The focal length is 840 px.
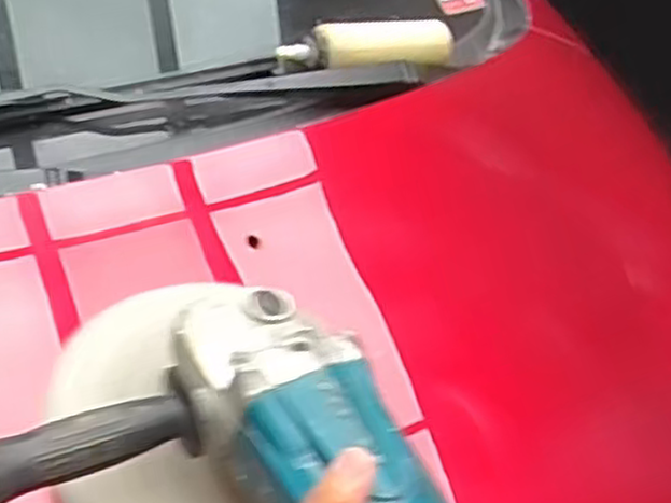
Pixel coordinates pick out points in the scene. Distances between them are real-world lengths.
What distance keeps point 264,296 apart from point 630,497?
38.8 centimetres

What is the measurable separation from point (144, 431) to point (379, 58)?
567 millimetres

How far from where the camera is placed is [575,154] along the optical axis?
0.851m

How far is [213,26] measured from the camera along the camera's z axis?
197.5 cm

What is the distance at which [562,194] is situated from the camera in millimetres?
837

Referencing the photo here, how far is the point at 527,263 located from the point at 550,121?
6.08 inches

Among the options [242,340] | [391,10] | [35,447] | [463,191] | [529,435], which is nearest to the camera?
[35,447]

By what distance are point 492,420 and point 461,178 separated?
251 mm

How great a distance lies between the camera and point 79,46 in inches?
75.87

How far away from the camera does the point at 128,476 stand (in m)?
0.519

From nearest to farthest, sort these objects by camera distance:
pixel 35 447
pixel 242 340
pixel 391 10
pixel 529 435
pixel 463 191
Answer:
pixel 35 447, pixel 242 340, pixel 529 435, pixel 463 191, pixel 391 10

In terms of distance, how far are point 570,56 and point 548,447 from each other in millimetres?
442

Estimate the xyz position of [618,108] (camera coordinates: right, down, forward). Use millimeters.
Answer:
(297, -151, 912)

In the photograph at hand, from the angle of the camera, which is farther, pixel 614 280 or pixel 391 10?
pixel 391 10

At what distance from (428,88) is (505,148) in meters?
0.113

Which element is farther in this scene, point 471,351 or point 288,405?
point 471,351

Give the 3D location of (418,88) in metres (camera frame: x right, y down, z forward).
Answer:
(0.089, -0.177, 0.923)

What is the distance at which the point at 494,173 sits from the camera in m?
0.870

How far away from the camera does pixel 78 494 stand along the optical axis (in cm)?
50.4

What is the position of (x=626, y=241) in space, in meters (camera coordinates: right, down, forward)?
(0.266, -0.009, 0.798)

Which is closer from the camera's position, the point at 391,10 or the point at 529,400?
the point at 529,400

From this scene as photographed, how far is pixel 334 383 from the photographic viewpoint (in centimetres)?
45.4

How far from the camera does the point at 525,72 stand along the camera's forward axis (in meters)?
0.919
